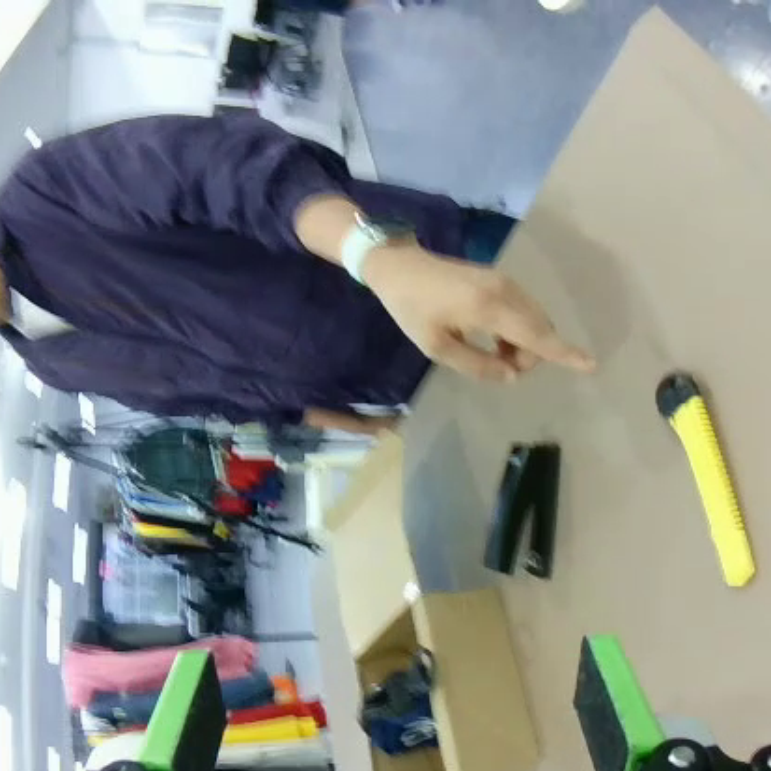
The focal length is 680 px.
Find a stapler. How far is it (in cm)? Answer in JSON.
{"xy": [529, 484], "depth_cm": 56.0}
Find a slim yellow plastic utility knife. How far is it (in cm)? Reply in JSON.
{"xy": [678, 396], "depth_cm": 41.6}
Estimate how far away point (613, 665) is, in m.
0.13
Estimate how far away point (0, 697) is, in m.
4.49
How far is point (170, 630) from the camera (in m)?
2.30
